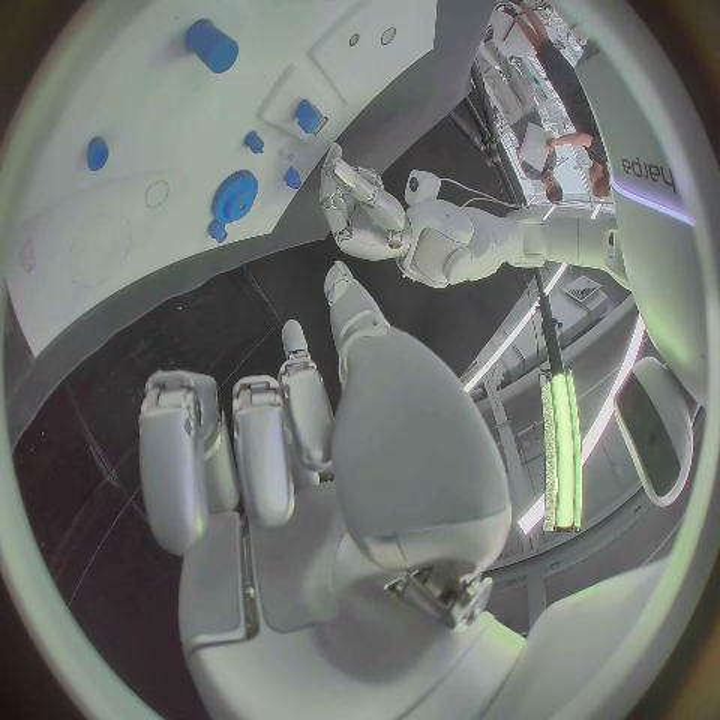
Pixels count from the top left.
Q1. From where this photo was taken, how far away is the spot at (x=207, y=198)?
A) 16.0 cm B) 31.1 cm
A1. A

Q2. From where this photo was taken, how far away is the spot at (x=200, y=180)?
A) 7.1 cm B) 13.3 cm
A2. B

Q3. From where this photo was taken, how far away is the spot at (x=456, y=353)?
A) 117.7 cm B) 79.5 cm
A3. A

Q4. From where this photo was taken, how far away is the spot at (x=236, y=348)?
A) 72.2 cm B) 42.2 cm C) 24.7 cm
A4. A

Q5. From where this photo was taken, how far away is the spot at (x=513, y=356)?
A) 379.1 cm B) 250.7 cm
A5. B

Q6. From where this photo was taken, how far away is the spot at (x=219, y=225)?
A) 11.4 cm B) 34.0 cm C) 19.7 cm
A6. C

